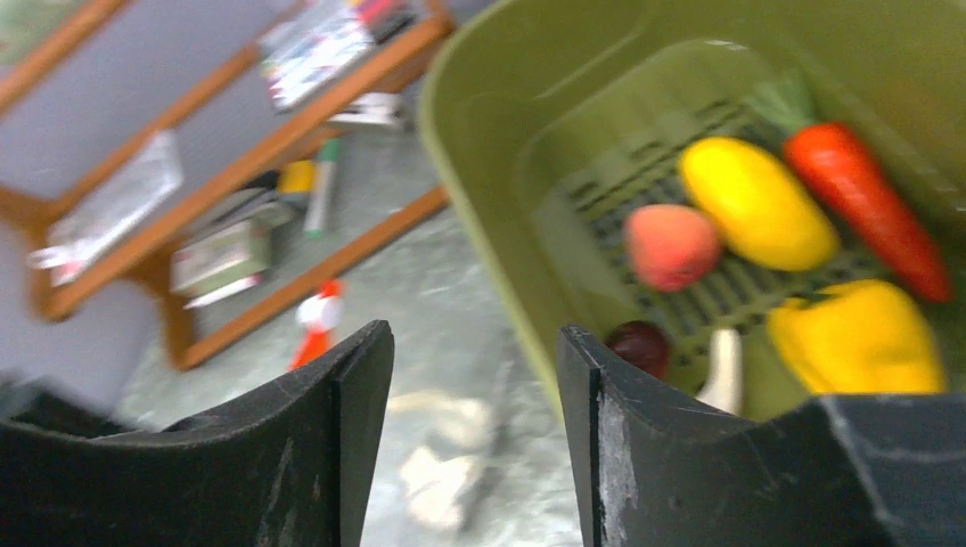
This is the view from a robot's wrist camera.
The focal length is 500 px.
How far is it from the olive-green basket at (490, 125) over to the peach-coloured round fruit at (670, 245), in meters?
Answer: 0.181 meters
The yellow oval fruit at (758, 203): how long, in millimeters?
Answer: 117 millimeters
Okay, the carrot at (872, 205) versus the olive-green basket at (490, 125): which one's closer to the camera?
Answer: The carrot
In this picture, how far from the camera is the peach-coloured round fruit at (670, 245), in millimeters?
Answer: 348 millimeters
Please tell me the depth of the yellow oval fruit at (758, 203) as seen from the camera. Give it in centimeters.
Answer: 34.0 centimeters
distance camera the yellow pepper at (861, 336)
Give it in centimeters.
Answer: 27.9 centimeters
